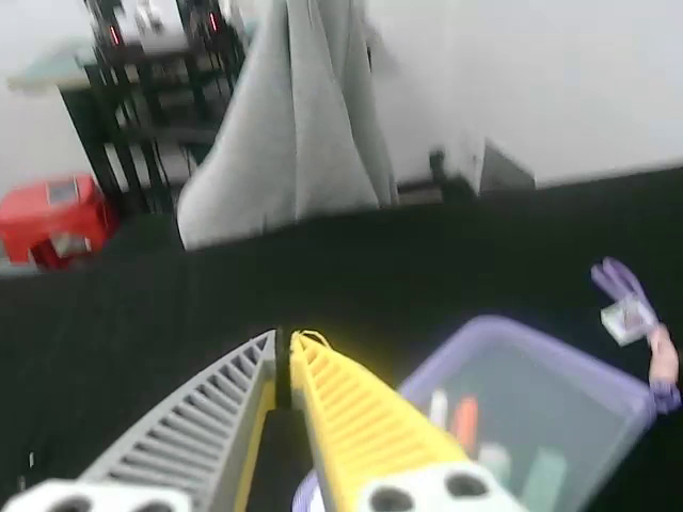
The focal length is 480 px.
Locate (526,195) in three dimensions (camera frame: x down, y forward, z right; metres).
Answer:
(-0.065, 0.592, 0.239)

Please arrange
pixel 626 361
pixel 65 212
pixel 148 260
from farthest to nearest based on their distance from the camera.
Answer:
1. pixel 65 212
2. pixel 148 260
3. pixel 626 361

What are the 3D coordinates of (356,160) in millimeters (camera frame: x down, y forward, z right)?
(-102, 555, 31)

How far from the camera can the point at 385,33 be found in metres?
1.585

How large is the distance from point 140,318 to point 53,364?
8.1 centimetres

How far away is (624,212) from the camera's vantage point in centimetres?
54.2

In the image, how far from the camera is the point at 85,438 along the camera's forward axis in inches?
14.34

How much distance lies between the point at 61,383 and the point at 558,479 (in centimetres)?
38.8

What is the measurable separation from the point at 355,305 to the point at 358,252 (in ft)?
0.285

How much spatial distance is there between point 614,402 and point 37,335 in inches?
19.66

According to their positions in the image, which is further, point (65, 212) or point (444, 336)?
point (65, 212)

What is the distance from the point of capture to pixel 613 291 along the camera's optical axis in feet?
1.447

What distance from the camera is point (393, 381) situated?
0.380 meters

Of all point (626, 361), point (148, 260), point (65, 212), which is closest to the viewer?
point (626, 361)

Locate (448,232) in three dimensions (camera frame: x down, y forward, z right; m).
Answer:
(-0.020, 0.544, 0.133)

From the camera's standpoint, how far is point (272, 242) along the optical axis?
563mm

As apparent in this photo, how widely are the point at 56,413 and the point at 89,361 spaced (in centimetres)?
5.5

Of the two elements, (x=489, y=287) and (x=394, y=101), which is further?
(x=394, y=101)

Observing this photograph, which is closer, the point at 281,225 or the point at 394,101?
the point at 281,225

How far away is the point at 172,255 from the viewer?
56.2 centimetres

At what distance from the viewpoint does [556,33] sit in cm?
111.5

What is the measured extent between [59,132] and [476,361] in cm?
202.0

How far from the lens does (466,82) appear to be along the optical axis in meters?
1.563
